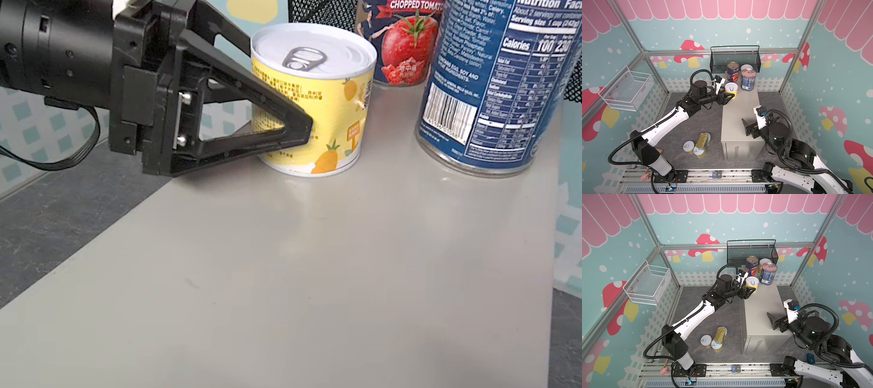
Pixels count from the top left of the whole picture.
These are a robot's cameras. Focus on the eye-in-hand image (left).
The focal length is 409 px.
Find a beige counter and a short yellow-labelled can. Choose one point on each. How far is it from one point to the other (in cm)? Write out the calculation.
Beige counter: pixel (281, 299), depth ≈ 18.4 cm
Short yellow-labelled can: pixel (313, 104), depth ≈ 22.5 cm
Offset in the image plane ≈ 9.3 cm
Depth offset = 22.5 - 18.4 = 4.1 cm
Total distance = sqrt(offset in the image plane^2 + depth offset^2) = sqrt(9.3^2 + 4.1^2) = 10.2 cm
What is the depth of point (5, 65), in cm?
19.8
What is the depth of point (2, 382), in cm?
14.6
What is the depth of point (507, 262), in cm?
21.4
